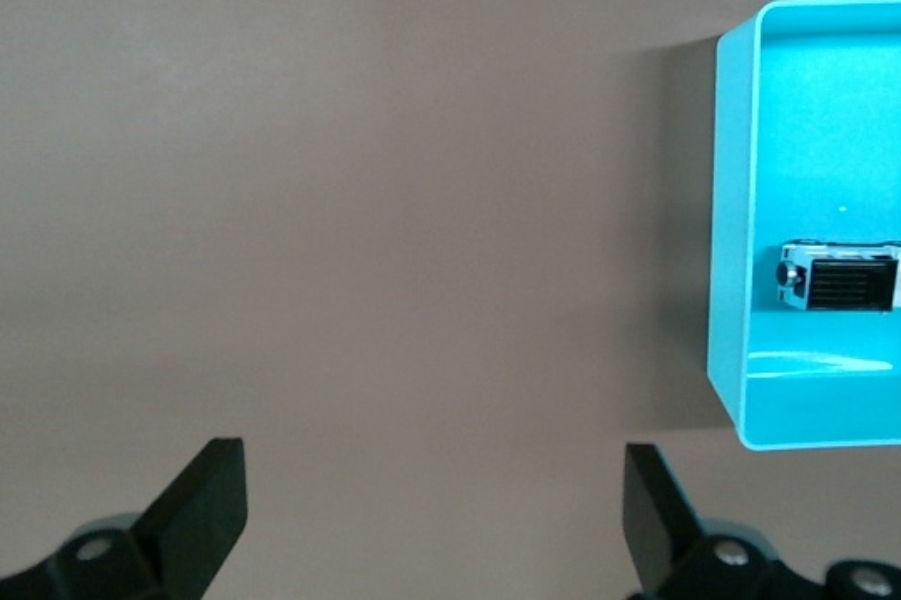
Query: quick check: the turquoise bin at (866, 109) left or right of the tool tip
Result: Right
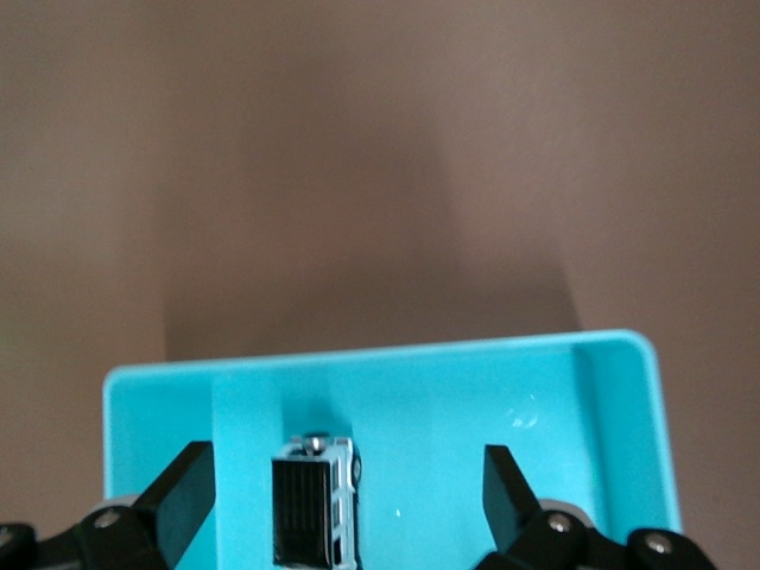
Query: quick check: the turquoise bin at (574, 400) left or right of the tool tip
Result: Right
